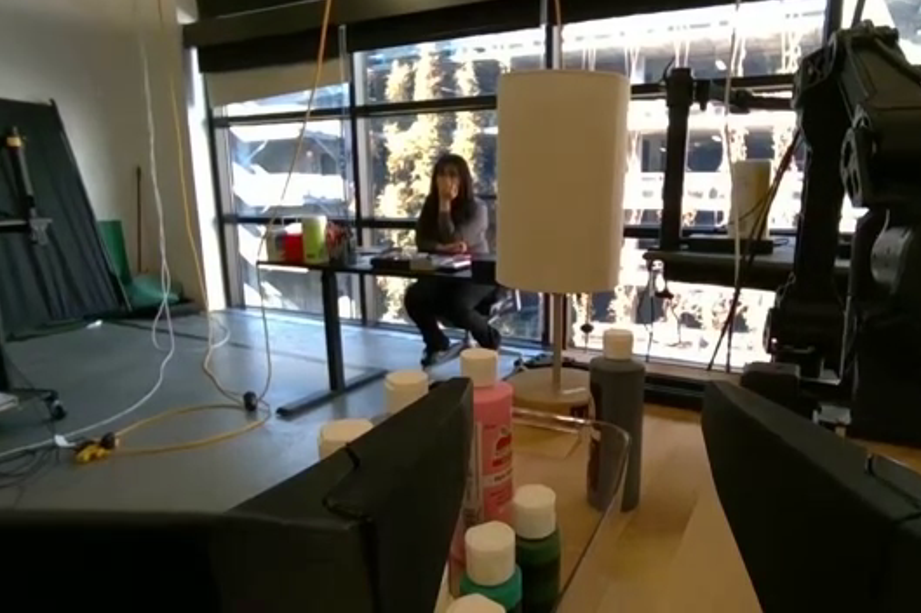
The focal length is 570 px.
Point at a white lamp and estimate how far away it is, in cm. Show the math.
Pixel: (561, 107)
Edges: (559, 402), (564, 70)
Span in pixels = sqrt((564 - 559)^2 + (402 - 70)^2) = 332 px
Physical span: about 38.5 cm
Depth = focal length * physical span / span in pixels = 570 * 38.5 / 332 = 66.1 cm
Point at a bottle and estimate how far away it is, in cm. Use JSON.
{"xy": [617, 370], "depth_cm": 48.5}
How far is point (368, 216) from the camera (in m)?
4.05
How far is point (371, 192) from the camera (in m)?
3.99
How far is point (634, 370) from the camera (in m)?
0.49
